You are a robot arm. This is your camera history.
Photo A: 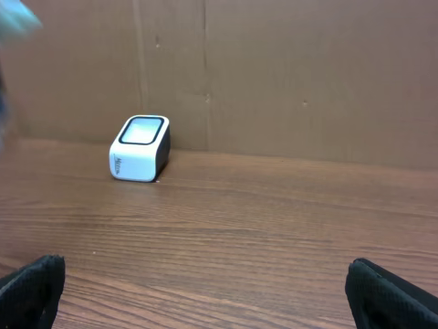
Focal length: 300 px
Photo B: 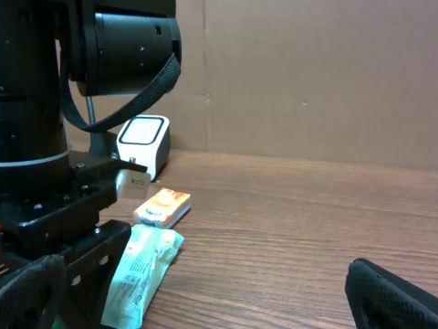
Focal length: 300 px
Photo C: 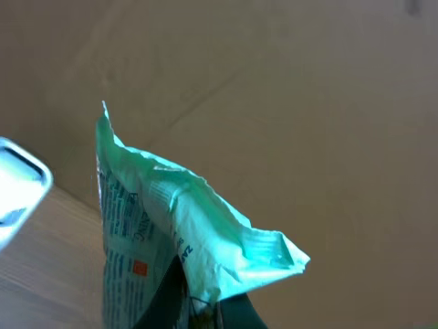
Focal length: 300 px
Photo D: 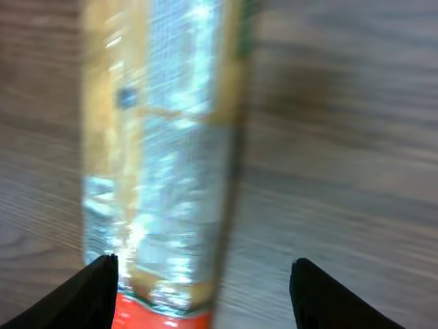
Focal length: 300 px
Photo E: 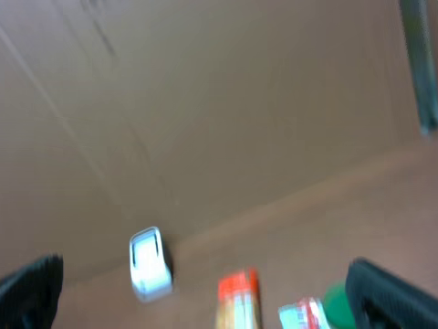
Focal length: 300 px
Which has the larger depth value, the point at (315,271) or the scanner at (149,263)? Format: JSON {"value": "scanner at (149,263)"}
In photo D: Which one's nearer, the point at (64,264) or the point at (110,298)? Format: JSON {"value": "point at (110,298)"}
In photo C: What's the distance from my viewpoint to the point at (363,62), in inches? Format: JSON {"value_in": 12.5}
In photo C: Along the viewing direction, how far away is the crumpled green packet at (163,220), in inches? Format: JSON {"value_in": 3.5}
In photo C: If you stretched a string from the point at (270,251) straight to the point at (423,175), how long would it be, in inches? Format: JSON {"value_in": 16.0}
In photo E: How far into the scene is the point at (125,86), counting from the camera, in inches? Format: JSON {"value_in": 26.5}
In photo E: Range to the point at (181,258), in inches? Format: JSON {"value_in": 30.4}
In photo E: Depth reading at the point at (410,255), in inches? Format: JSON {"value_in": 20.1}
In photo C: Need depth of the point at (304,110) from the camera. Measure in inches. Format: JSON {"value_in": 14.0}
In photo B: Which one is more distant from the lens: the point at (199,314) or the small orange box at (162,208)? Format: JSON {"value": "small orange box at (162,208)"}
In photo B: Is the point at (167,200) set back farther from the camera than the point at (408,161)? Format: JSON {"value": false}
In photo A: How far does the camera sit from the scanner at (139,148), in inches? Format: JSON {"value_in": 20.3}
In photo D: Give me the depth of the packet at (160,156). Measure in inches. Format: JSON {"value_in": 5.2}
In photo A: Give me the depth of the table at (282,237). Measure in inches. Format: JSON {"value_in": 15.6}
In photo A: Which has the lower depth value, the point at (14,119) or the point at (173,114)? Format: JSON {"value": "point at (173,114)"}
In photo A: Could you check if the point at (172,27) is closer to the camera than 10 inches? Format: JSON {"value": false}
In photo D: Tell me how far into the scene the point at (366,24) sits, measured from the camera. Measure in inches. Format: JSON {"value_in": 5.0}
